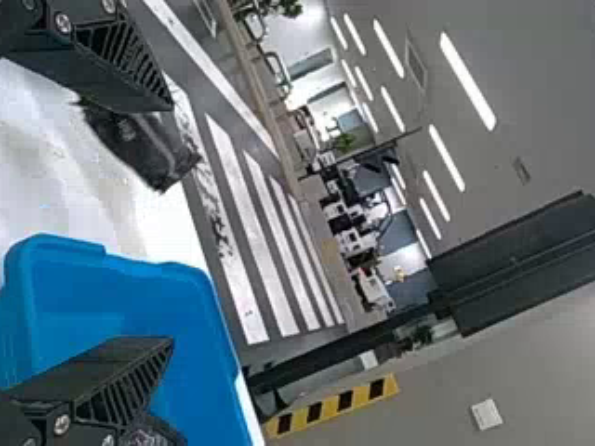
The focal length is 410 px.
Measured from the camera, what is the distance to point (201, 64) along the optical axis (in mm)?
4408

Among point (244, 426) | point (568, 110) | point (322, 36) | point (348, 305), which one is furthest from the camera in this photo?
point (322, 36)

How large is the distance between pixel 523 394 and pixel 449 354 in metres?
0.406

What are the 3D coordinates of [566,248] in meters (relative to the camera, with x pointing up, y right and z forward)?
(-0.093, 0.991, 1.425)

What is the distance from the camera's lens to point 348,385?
2370mm

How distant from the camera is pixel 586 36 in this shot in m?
2.369

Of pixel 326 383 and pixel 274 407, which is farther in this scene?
pixel 326 383

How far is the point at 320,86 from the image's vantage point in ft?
28.170

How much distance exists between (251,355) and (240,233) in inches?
43.62

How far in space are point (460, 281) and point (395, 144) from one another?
19.497 ft

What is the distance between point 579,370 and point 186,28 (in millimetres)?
4600

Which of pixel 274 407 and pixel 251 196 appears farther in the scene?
pixel 251 196

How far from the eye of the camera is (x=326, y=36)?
315.94 inches

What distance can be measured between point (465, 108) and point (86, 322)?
5.314 m

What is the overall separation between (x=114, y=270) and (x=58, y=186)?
145 millimetres

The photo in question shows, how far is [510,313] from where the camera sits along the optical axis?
5.089 ft

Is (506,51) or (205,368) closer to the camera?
(205,368)

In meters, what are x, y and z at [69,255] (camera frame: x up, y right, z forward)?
(-0.022, -0.154, 0.282)

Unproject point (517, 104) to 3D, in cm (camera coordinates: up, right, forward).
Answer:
(109.1, 203.4, 359.0)

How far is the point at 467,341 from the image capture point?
88.25 inches

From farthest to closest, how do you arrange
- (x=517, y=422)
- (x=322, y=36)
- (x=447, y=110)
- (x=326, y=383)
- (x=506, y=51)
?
(x=322, y=36) → (x=447, y=110) → (x=326, y=383) → (x=506, y=51) → (x=517, y=422)

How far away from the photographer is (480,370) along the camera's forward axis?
6.808ft

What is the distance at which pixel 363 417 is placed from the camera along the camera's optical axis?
2181 millimetres
